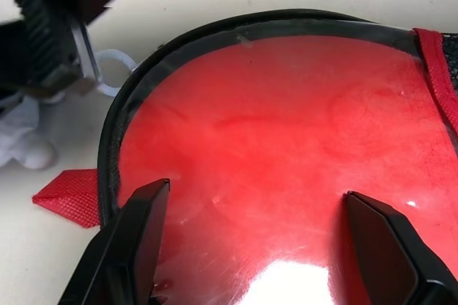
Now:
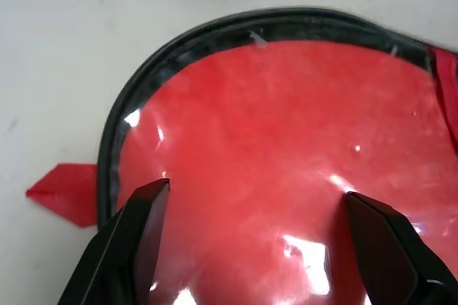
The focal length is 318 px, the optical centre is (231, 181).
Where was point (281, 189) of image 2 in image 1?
[349, 149]
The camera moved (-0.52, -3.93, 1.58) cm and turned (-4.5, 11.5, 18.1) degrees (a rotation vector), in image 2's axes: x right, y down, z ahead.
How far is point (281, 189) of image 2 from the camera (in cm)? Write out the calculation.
Match in image 1: (349, 149)
Lens distortion: small
With the camera's turn undone = (349, 149) rotated by (4.5, -11.5, -18.1) degrees = (264, 102)
Parallax in y = 102 - 189 = -87 px
Pixels from centre = 102 - 181 = -79 px
Depth = (focal length * move down - pixels from centre * move ahead) / parallax = (318 * (-3.93) - (-79) * 1.58) / (-87) = (-1249.74 - (-124.82)) / (-87) = -1124.92 / (-87) = 12.9 cm
